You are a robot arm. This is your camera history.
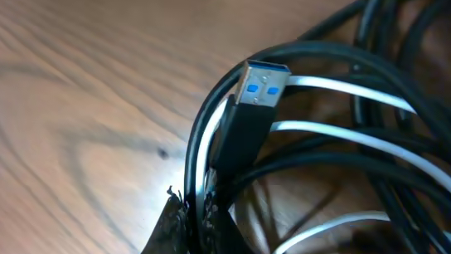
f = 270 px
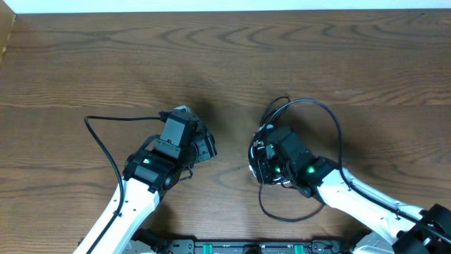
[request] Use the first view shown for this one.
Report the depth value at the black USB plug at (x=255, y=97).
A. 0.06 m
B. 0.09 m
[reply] B.
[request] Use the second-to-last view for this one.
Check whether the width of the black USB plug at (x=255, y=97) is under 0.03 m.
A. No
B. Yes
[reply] B.
